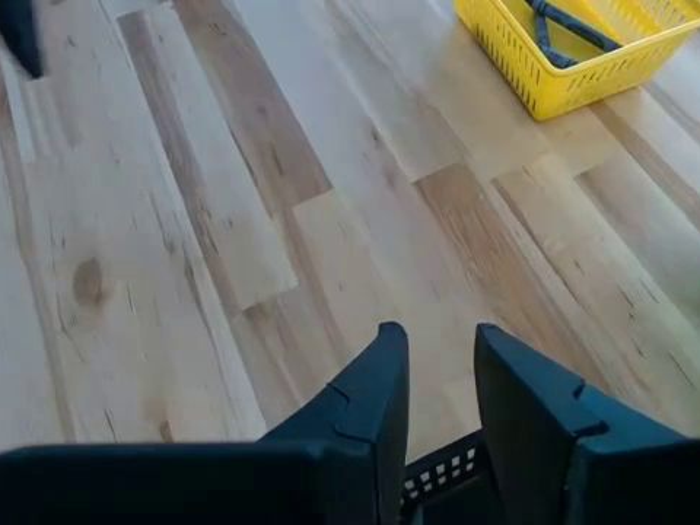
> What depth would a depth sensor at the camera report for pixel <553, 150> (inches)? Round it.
12 inches
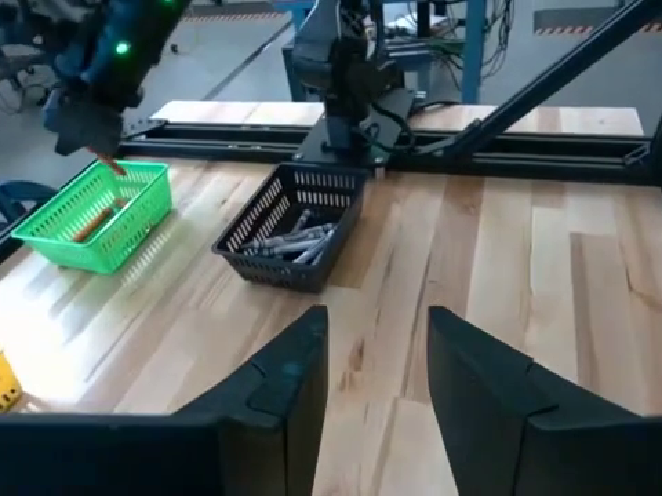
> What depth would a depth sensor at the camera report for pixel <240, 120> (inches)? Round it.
29 inches
